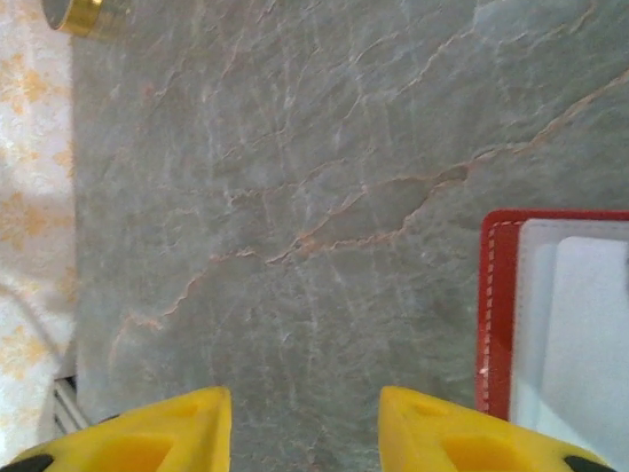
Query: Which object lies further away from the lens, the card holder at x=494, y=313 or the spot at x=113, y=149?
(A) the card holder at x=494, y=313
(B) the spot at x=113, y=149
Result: (B)
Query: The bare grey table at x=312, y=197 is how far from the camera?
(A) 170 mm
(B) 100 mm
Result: (A)
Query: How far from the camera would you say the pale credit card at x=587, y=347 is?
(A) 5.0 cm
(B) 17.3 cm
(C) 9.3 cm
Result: (C)
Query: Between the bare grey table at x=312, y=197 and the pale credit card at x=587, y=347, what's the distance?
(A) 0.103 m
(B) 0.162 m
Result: (A)
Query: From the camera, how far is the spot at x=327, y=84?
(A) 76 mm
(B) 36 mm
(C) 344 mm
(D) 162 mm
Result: (D)
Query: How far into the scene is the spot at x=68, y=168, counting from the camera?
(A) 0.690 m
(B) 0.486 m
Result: (B)
